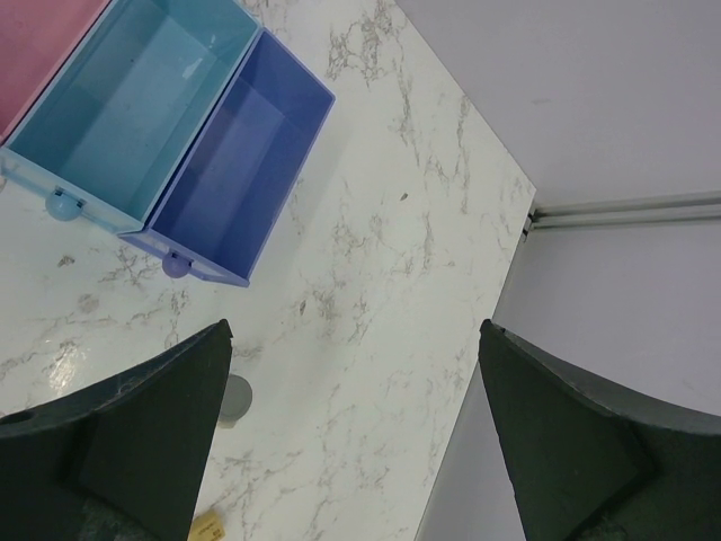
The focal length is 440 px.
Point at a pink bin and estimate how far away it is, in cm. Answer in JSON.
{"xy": [41, 30], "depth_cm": 28.3}
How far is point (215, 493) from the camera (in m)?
0.365
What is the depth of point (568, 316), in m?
0.606
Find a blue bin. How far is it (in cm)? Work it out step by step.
Pixel: (208, 228)
Endpoints: (173, 276), (311, 75)
Size in the image = √((311 - 173)² + (276 - 75)²) = 244 px
True size ≈ 18.1 cm
Distance from the camera = focal length · true size / size in the image = 440 · 18.1 / 244 = 32.6 cm
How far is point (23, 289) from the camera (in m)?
0.282
